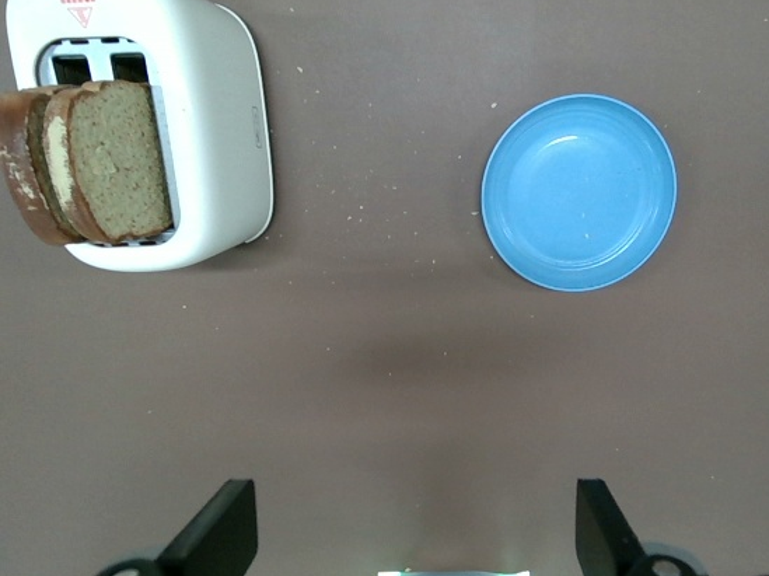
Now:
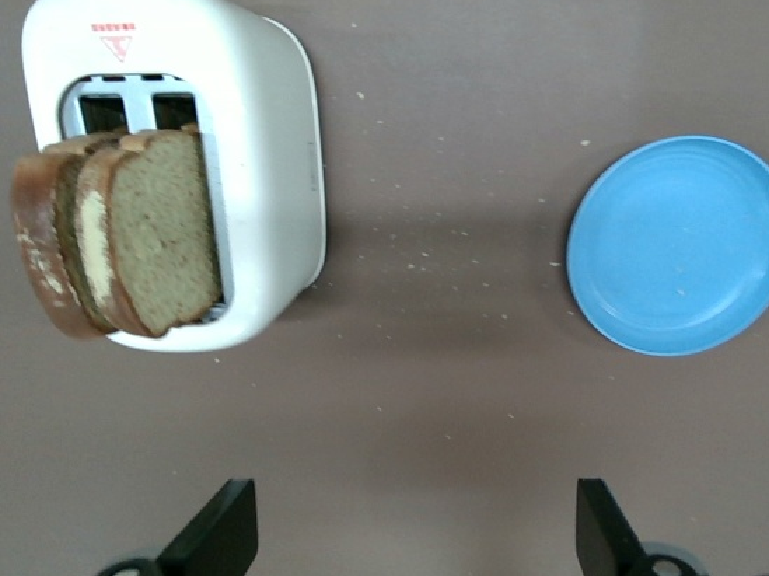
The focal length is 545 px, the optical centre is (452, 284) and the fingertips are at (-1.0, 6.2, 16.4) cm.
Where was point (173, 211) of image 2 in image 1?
[127, 144]
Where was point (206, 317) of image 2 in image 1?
[158, 239]
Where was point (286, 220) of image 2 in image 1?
[227, 163]
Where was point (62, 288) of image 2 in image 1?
[34, 194]
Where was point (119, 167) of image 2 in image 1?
[78, 100]
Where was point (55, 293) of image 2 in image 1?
[28, 199]
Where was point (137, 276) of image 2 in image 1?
[94, 188]
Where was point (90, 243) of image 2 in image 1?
[55, 157]
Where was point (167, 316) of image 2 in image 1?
[121, 226]
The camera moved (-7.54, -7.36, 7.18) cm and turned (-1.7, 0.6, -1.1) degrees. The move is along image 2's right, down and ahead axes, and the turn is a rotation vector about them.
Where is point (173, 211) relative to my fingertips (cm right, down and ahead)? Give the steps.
Same point in image 1: (127, 144)
Lens distortion: small
Without the rotation = (127, 144) rotated by (1.7, -0.6, 1.1) degrees = (119, 119)
Parallax in y = 119 − 211 = -92 px
Pixels from centre = 119 − 284 = -165 px
Depth = (focal length × move down − pixels from centre × move ahead) ÷ parallax = (545 × (-7.36) − (-165) × 7.18) ÷ (-92) = (-4011.2 − (-1184.7)) ÷ (-92) = -2826.5 ÷ (-92) = 30.7 cm
Right of the camera ≈ -15.8 cm
Down from the camera ≈ -4.2 cm
Offset = (right, down, depth) − fingertips = (-15.8, -4.2, 30.7) − (-1.0, 6.2, 16.4) = (-14.8, -10.4, 14.3) cm
Would the fingertips close on that exact spot? no
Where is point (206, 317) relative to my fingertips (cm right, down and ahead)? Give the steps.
Same point in image 1: (158, 239)
Lens distortion: small
Without the rotation = (158, 239) rotated by (1.7, -0.6, 1.1) degrees = (151, 217)
Parallax in y = 217 − 317 = -100 px
Pixels from centre = 217 − 284 = -67 px
Depth = (focal length × move down − pixels from centre × move ahead) ÷ parallax = (545 × (-7.36) − (-67) × 7.18) ÷ (-100) = (-4011.2 − (-481.06)) ÷ (-100) = -3530.14 ÷ (-100) = 35.3 cm
Right of the camera ≈ -16.1 cm
Down from the camera ≈ 2.1 cm
Offset = (right, down, depth) − fingertips = (-16.1, 2.1, 35.3) − (-1.0, 6.2, 16.4) = (-15.1, -4.1, 18.9) cm
Would the fingertips close on that exact spot? no
